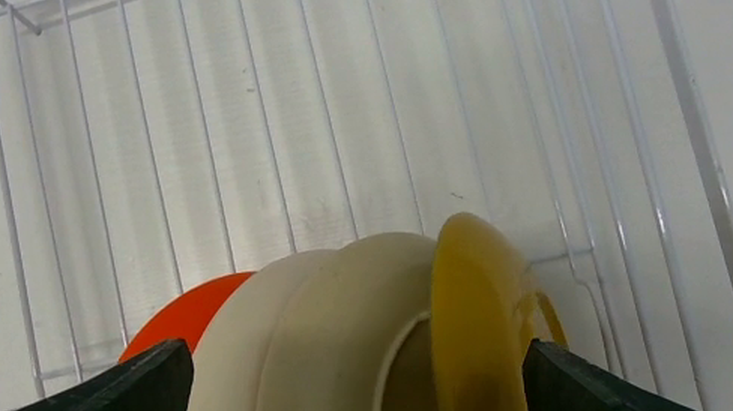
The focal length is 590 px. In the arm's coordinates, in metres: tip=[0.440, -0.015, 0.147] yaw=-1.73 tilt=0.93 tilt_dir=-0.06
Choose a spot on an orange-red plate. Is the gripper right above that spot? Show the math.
Orange-red plate: at (202, 311)
Where the gripper would land: (371, 345)
Offset right in the picture ≈ -0.060 m
Offset up in the picture ≈ 0.012 m
Picture right, in the arm's axes = (cos(yaw), sin(yaw)) = (cos(-1.73), sin(-1.73)) = (-0.159, -0.987)
Picture up, in the arm's axes = (-sin(yaw), cos(yaw)) = (0.987, -0.159)
Move = offset right · picture right + offset up · picture up = -0.060 · (-0.159, -0.987) + 0.012 · (0.987, -0.159) = (0.021, 0.057) m
Goal = tip + move = (0.440, -0.015) + (0.021, 0.057) = (0.461, 0.042) m
Distance to move = √(0.021² + 0.057²) = 0.061 m
Lined up (within 0.02 m)? 0.061 ≥ 0.02, so no
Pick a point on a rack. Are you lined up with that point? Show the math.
Rack: at (254, 108)
Where the gripper would land: (371, 345)
Offset right in the picture ≈ -0.072 m
Offset up in the picture ≈ 0.117 m
Picture right, in the arm's axes = (cos(yaw), sin(yaw)) = (cos(-1.73), sin(-1.73)) = (-0.159, -0.987)
Picture up, in the arm's axes = (-sin(yaw), cos(yaw)) = (0.987, -0.159)
Move = offset right · picture right + offset up · picture up = -0.072 · (-0.159, -0.987) + 0.117 · (0.987, -0.159) = (0.127, 0.052) m
Goal = tip + move = (0.440, -0.015) + (0.127, 0.052) = (0.567, 0.037) m
Distance to move = √(0.127² + 0.052²) = 0.137 m
Lined up (within 0.02 m)? 0.137 ≥ 0.02, so no
